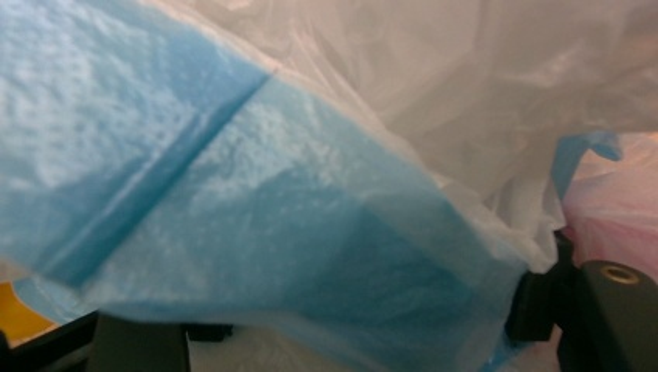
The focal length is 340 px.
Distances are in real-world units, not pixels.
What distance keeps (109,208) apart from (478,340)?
81 millimetres

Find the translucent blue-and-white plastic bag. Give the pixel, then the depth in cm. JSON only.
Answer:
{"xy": [256, 233], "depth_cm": 6.4}

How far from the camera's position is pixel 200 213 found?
0.063m

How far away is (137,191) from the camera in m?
0.062

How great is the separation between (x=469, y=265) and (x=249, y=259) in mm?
46

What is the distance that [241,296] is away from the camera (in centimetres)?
6.4

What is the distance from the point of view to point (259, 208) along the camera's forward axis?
0.211 ft

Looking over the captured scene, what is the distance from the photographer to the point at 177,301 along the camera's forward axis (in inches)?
2.41

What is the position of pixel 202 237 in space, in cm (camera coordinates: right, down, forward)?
(-2.4, 1.0, 6.3)

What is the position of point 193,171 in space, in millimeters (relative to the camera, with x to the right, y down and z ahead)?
(-26, -3, 64)

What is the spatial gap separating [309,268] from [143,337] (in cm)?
3.0

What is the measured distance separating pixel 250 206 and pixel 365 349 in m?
0.040

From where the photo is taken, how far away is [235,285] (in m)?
0.063

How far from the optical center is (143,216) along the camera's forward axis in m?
0.063

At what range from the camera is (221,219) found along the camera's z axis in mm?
64
